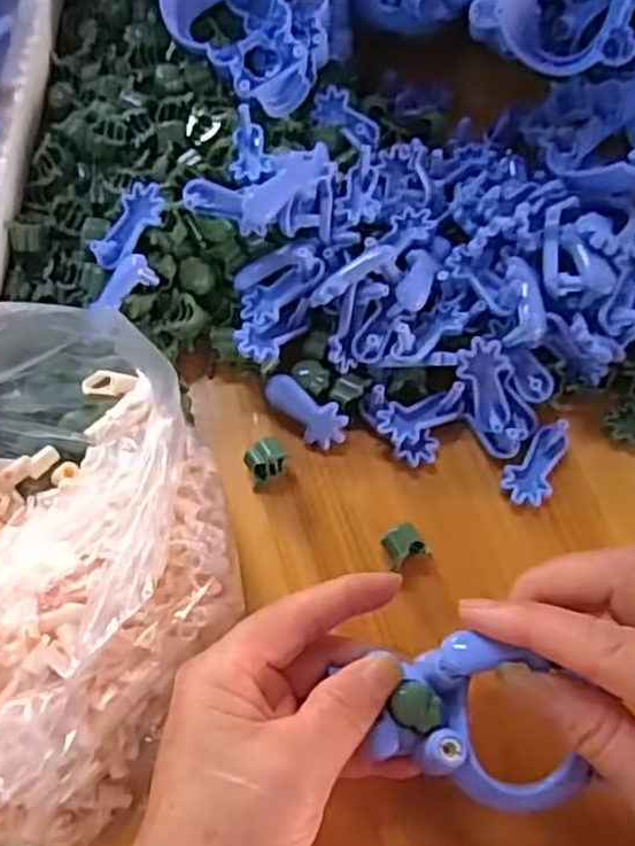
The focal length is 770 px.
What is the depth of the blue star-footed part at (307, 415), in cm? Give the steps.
Opposite edges: (264, 388), (344, 438)
True size ≈ 4.1 cm
Size in the image = √((344 - 264)² + (438 - 388)²) = 94 px
Distance from the camera = focal length · true size / size in the image = 770 · 4.1 / 94 = 33.6 cm
